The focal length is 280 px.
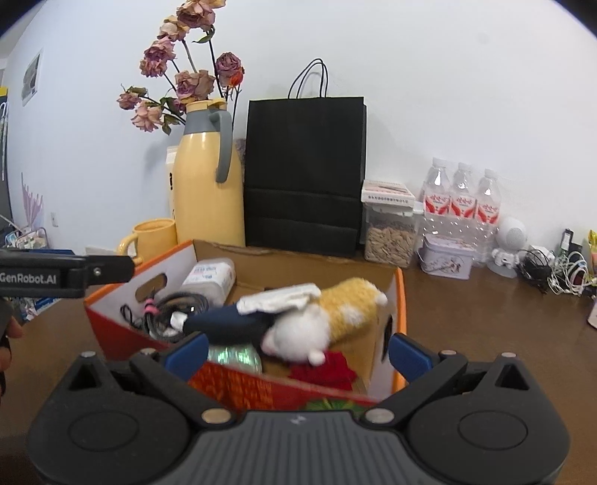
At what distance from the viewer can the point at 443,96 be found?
1.546ft

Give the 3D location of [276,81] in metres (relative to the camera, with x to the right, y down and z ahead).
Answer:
(-0.058, -0.458, 0.568)

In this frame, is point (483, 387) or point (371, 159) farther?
point (371, 159)

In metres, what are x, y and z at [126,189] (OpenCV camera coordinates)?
(-0.632, -0.290, 0.839)

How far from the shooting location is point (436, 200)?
1.727 ft

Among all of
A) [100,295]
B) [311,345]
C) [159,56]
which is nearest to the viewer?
[311,345]

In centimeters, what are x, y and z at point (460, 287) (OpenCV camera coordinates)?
(30.1, 3.5, 46.0)

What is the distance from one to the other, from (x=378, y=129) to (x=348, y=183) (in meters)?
0.176

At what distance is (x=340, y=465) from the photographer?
0.137 feet

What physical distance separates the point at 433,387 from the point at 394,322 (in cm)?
21.1

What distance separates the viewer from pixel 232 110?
0.618 m

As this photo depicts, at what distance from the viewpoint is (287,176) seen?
1.815ft

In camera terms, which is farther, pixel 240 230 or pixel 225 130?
pixel 240 230

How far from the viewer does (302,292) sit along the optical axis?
248 mm

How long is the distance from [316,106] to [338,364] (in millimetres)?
471

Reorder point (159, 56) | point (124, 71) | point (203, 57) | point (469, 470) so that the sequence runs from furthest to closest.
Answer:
1. point (124, 71)
2. point (203, 57)
3. point (159, 56)
4. point (469, 470)

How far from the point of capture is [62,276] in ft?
0.315

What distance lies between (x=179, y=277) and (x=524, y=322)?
572 millimetres

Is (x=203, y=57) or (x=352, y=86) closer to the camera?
(x=352, y=86)

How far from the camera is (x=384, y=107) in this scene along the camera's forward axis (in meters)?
0.527

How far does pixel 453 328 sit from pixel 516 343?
10.9cm

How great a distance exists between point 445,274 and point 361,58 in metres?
0.513

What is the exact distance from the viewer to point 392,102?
0.516 m
